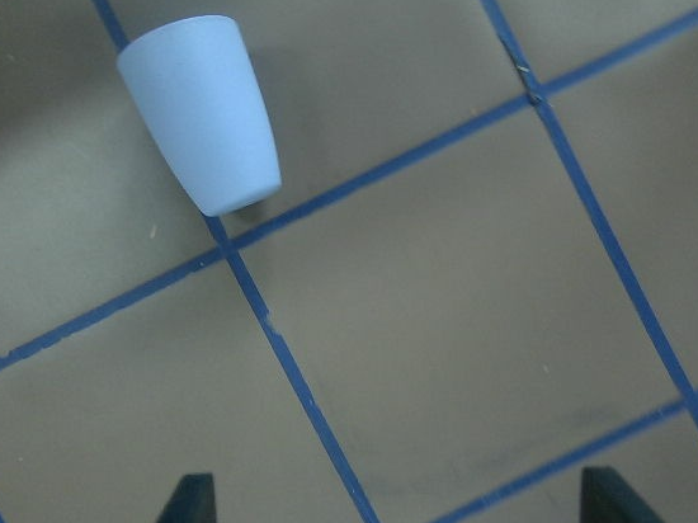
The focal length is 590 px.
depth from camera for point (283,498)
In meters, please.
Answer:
0.411 meters
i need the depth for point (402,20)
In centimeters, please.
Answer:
41.5 centimeters
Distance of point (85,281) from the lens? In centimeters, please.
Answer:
41.2 centimeters
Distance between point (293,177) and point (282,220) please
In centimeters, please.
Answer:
3.1 centimeters
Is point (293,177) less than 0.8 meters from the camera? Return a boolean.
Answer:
true
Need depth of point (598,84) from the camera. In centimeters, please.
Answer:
41.4 centimeters
